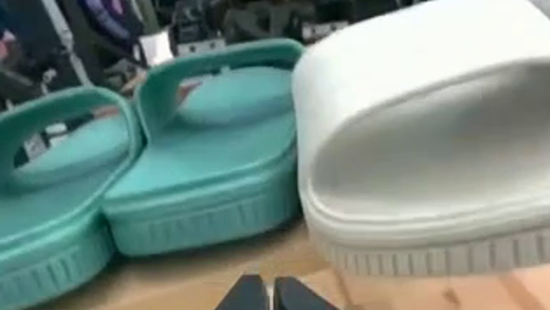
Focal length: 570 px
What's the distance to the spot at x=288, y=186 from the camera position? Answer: ~20.7 centimeters
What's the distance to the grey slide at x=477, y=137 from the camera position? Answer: ~19.1 centimeters
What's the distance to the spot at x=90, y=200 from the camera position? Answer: ~21.5 centimeters
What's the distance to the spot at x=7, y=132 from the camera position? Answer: ~30.8 centimeters
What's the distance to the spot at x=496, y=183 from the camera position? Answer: ~17.7 centimeters
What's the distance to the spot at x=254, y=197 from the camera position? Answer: ~20.3 centimeters
